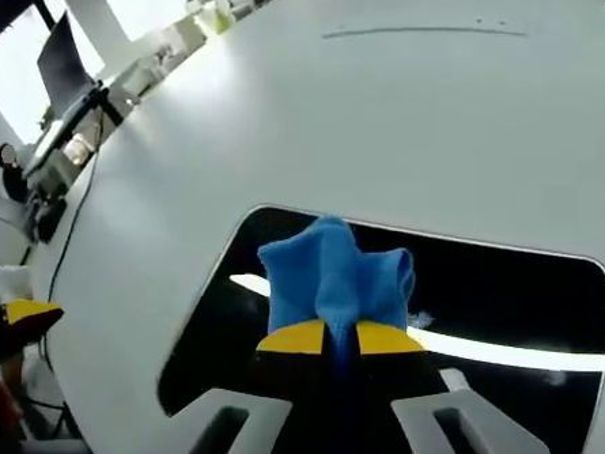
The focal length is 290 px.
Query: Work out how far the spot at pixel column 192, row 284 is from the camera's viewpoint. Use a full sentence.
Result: In camera coordinates, the spot at pixel column 192, row 284 has a depth of 19.4 cm.
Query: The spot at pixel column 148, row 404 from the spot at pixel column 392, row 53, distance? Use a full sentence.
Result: A straight line from the spot at pixel column 148, row 404 to the spot at pixel column 392, row 53 would be 40.0 cm long.
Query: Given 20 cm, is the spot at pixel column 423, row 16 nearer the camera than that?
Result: No
